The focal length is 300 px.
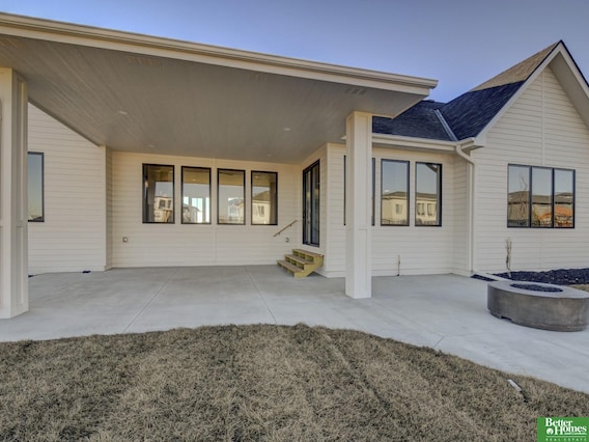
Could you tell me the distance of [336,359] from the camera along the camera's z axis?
279 cm

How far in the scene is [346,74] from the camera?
4079 millimetres

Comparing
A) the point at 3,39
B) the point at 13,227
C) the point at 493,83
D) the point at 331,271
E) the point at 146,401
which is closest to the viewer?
the point at 146,401

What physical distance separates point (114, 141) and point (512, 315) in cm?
863

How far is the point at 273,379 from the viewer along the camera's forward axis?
2448 millimetres

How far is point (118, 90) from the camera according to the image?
4565 millimetres

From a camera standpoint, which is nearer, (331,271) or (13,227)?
(13,227)

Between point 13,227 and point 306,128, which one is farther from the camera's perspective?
point 306,128

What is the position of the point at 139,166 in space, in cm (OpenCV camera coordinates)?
(-435, -154, 859)

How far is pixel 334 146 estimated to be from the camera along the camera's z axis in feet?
23.5

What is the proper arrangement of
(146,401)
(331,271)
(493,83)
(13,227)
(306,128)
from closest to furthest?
(146,401) → (13,227) → (306,128) → (331,271) → (493,83)

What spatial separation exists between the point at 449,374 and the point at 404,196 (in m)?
5.72

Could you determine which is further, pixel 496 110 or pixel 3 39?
pixel 496 110

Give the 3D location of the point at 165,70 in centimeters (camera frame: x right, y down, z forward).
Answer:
(-166, -194, 392)

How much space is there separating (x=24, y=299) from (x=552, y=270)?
36.5 feet

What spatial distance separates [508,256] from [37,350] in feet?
29.7

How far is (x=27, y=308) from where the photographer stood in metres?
4.31

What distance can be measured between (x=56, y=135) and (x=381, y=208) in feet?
27.2

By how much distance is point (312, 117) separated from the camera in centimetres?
549

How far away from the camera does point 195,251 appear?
8.89m

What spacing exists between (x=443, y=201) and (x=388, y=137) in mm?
2481

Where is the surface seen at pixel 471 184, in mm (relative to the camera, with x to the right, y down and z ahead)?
(4332, -903, 7286)

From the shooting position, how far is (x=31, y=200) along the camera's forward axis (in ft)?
24.8
